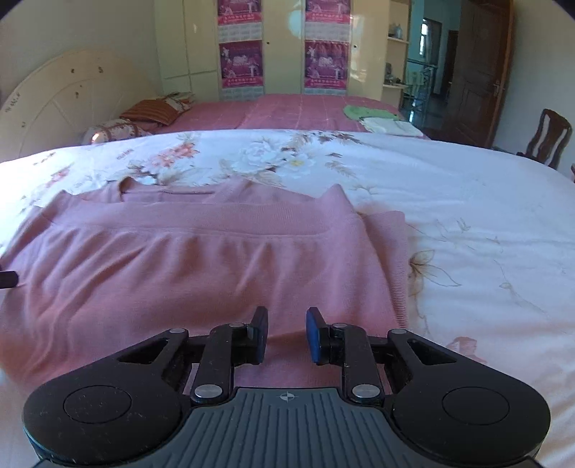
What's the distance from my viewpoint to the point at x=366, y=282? 19.6cm.
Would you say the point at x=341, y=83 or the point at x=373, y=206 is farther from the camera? The point at x=341, y=83.
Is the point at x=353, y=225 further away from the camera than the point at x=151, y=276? Yep.
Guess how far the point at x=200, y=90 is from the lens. 212.3cm.
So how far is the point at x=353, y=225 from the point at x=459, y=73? 347.0cm.
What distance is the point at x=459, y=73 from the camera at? 219.5cm.
